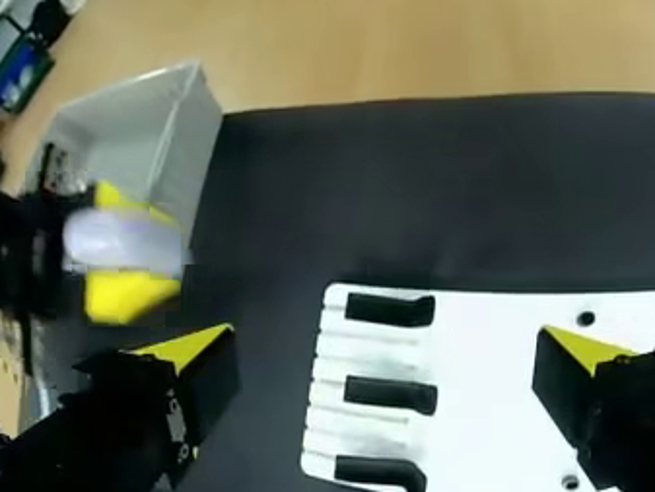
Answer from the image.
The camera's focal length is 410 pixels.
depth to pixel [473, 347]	0.275 m
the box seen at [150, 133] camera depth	0.515 m
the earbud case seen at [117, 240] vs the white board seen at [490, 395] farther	the white board
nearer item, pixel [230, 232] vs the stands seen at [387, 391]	the stands seen at [387, 391]
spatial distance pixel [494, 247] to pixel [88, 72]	3.057 m
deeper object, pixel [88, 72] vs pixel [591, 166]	pixel [88, 72]
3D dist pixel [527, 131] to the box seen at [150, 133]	0.467 m
